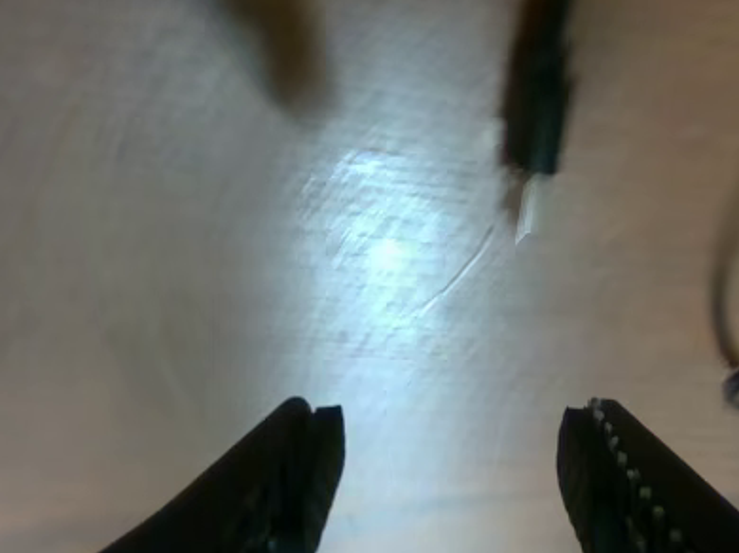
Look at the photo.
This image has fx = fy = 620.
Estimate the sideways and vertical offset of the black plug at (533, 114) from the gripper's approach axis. right 17 millimetres, up 38 millimetres
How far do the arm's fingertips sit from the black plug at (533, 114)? 61 millimetres
